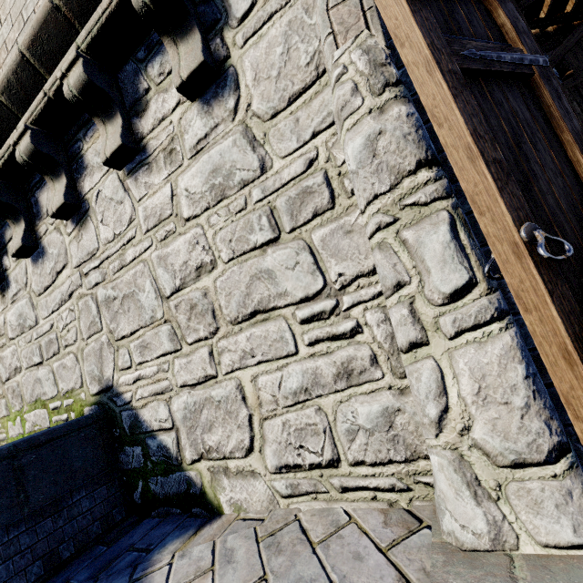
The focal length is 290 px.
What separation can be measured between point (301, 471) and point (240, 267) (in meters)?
1.46

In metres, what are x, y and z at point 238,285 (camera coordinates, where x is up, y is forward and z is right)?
(0.04, 2.15, -0.39)

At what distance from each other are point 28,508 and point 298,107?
3.56 meters

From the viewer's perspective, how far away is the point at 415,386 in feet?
4.60

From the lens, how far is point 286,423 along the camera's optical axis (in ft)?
6.55

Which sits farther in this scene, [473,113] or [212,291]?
[212,291]

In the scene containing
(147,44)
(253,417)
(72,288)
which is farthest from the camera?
(72,288)

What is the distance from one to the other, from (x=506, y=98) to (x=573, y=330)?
3.18ft

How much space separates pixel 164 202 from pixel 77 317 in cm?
173

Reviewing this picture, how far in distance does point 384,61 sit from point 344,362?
1623 millimetres

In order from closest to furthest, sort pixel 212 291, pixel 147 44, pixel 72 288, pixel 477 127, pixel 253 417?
pixel 477 127, pixel 253 417, pixel 212 291, pixel 147 44, pixel 72 288

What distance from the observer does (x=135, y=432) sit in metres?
2.75

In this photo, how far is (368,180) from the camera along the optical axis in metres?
1.43

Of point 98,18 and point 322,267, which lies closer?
point 322,267

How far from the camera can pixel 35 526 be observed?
2.30 metres

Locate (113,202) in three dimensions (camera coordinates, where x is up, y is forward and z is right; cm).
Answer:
(85, 279, -171)

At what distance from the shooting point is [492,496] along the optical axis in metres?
1.23

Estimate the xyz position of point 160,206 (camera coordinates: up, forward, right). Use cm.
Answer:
(73, 250, -112)

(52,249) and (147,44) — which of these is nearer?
(147,44)

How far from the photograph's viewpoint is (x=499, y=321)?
4.05 feet

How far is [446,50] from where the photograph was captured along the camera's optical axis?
1072 millimetres

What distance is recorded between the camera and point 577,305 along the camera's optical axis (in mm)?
942

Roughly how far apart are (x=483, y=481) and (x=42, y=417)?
4.57m
